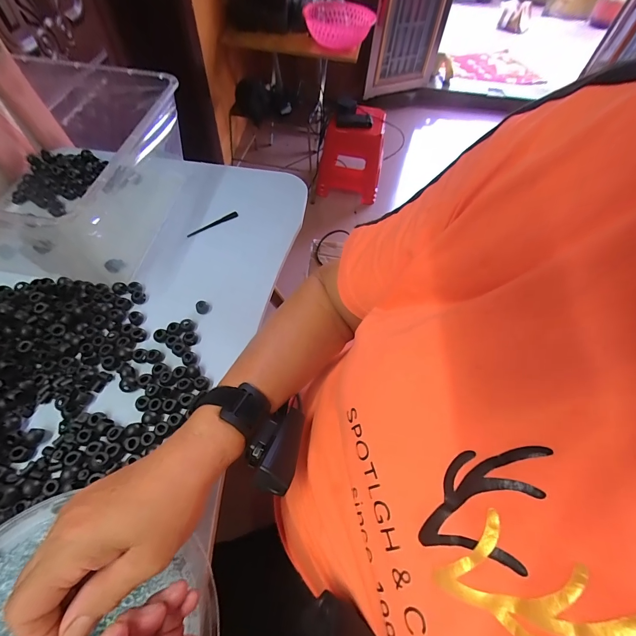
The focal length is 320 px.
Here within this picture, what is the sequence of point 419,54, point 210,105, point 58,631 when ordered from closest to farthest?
point 58,631 → point 210,105 → point 419,54

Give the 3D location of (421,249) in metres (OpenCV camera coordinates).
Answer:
(0.067, -0.044, 0.209)

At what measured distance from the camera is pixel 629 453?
0.128 m

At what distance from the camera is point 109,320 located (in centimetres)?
41.8

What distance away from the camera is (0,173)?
1.761 feet

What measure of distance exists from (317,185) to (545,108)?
1591mm

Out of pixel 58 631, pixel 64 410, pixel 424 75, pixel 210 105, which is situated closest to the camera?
pixel 58 631

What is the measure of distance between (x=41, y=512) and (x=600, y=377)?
0.440 meters

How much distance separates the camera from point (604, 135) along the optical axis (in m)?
0.150

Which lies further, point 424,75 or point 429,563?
point 424,75

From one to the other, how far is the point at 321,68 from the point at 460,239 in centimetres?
251.5

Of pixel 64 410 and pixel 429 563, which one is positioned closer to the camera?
pixel 429 563

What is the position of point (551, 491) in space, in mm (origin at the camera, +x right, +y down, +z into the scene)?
(103, 76, 143)

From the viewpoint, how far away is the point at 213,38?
5.409 feet

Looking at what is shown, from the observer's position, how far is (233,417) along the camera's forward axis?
0.823ft

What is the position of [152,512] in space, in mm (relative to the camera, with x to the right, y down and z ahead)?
(-102, 120, 200)

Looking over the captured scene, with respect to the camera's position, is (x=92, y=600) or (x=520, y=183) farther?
(x=92, y=600)

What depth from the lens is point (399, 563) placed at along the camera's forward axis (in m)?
0.176

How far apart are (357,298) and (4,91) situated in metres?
0.685

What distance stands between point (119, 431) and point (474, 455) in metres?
0.344

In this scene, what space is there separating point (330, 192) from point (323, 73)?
1.158 m

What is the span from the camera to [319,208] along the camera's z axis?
1.785 meters

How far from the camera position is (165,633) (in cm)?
21.9
